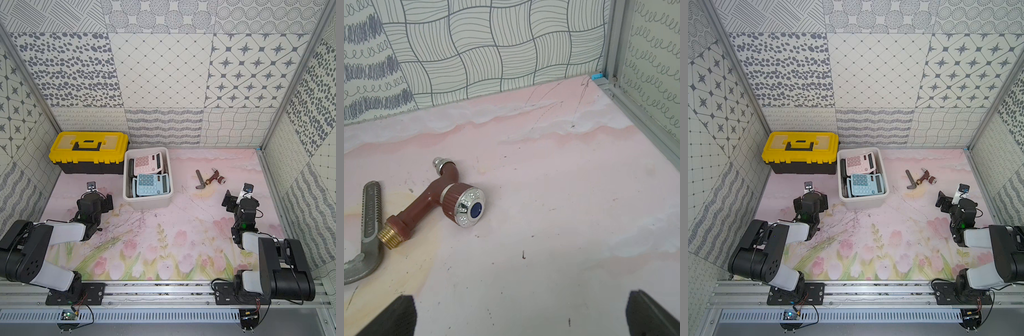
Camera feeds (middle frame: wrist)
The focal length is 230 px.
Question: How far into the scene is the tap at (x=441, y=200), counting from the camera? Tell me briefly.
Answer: About 23.2cm from the camera.

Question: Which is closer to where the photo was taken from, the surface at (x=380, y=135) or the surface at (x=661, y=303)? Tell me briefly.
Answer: The surface at (x=661, y=303).

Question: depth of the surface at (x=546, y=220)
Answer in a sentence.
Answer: It's 23.3cm away.

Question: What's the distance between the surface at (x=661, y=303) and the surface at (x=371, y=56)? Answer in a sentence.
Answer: It comes to 49.3cm.

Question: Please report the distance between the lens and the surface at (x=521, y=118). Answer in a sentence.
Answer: It's about 36.6cm away.

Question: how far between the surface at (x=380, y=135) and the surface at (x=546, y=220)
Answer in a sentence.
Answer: That's roughly 30.6cm.

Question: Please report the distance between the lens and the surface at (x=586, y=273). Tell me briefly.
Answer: Close to 19.2cm.

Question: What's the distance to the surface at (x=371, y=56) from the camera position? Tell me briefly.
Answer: Depth: 39.5cm.

